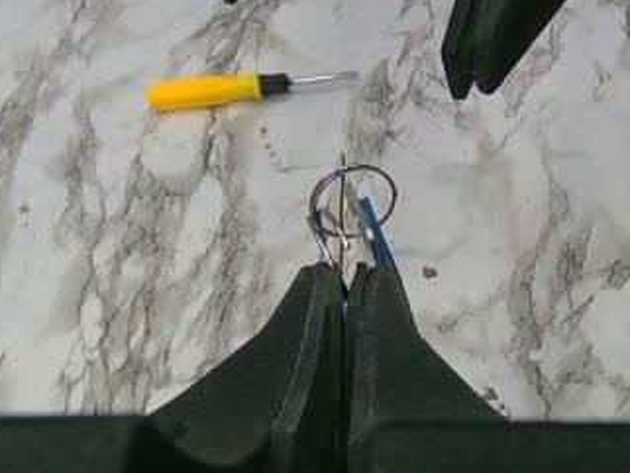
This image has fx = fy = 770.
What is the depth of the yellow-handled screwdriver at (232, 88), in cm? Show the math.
Real size ≈ 14.5 cm
Edges: (149, 98), (358, 75)
Size in the image = √((358 - 149)² + (98 - 75)²) = 210 px
Depth = focal length × real size / size in the image = 770 × 14.5 / 210 = 53.2 cm
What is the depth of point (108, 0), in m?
0.615
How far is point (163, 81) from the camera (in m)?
0.556
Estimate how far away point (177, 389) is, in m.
0.424
